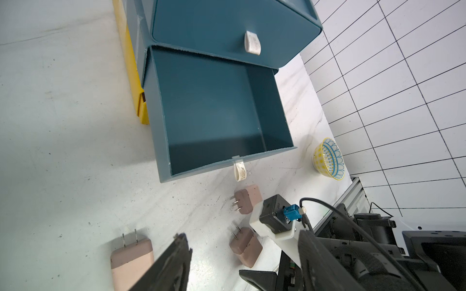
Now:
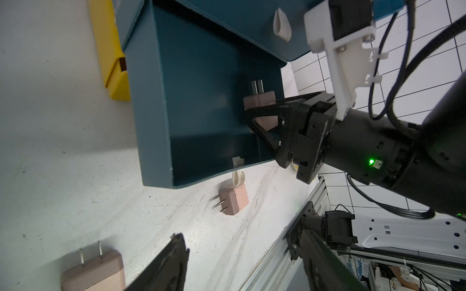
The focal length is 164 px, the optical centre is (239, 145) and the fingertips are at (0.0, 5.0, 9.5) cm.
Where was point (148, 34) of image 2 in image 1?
[152, 72]
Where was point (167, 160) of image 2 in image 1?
[166, 157]
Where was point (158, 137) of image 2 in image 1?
[159, 141]
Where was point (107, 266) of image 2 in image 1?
[140, 247]
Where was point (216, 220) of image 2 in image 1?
[233, 218]
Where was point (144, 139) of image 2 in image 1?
[154, 145]
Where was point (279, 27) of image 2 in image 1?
[248, 45]
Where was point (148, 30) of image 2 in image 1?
[152, 70]
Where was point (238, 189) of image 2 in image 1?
[251, 189]
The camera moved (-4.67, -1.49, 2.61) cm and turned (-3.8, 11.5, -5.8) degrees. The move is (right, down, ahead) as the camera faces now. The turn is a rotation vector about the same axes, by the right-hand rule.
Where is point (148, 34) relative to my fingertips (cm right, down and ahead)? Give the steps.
Match in image 1: (152, 72)
Lens distortion: small
Corrected for the turn = (152, 72) rotated by (3.8, -11.5, 5.8) degrees = (110, 35)
Parallax in x = 110 - 148 = -38 px
Pixels from centre = 110 - 239 = -129 px
Depth = (focal length × move right - pixels from centre × move ahead) / parallax = (164 × (-4.67) - (-129) × 2.61) / (-38) = (-765.88 - (-336.69)) / (-38) = -429.19 / (-38) = 11.3 cm
Right of the camera ≈ -6.4 cm
Down from the camera ≈ -7.2 cm
From the fingertips = (right, down, depth) - fingertips = (-6.4, -7.2, 11.3) - (0.0, 5.0, 9.5) = (-6.4, -12.2, 1.8) cm
If I closed now, would that point be between the fingertips? no
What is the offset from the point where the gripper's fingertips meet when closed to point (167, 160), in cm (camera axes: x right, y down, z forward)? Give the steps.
Match in image 1: (166, 157)
Lens distortion: small
Corrected for the turn = (166, 157) rotated by (3.8, -11.5, 5.8) degrees = (122, 137)
Parallax in x = 122 - 167 = -45 px
Pixels from centre = 122 - 239 = -117 px
Depth = (focal length × move right - pixels from centre × move ahead) / parallax = (164 × (-4.67) - (-117) × 2.61) / (-45) = (-765.88 - (-305.37)) / (-45) = -460.51 / (-45) = 10.2 cm
Right of the camera = (x - centre x) × depth / focal length = (167 - 239) × 10.2 / 164 = -4.5 cm
Down from the camera = (y - centre y) × depth / focal length = (160 - 145) × 10.2 / 164 = 0.9 cm
From the fingertips = (right, down, depth) - fingertips = (-4.5, 0.9, 10.2) - (0.0, 5.0, 9.5) = (-4.5, -4.1, 0.7) cm
If I closed now, would that point be between the fingertips? no
